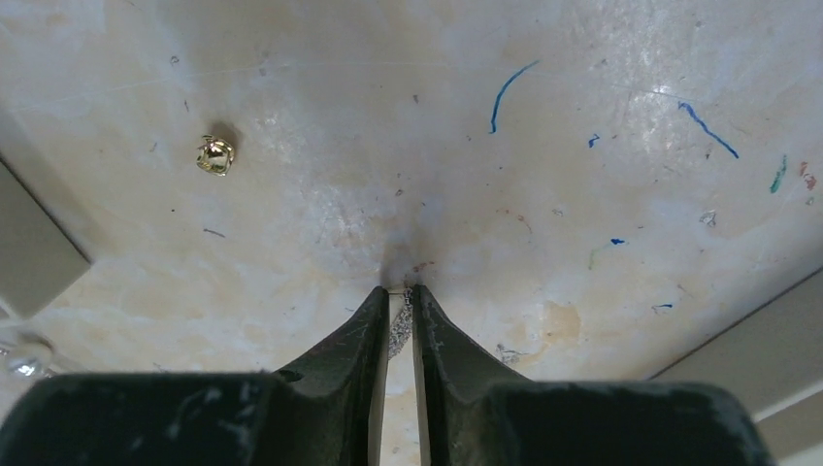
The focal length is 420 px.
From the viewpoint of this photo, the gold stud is 124 mm away.
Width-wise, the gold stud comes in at 11 mm.
